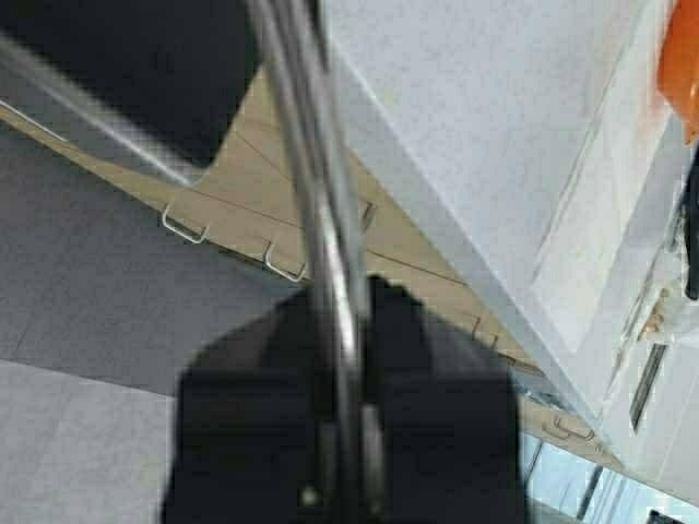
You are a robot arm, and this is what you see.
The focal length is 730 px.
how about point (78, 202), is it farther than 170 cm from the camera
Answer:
no
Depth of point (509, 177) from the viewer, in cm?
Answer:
approximately 41 cm
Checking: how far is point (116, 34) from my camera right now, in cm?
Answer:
approximately 16 cm
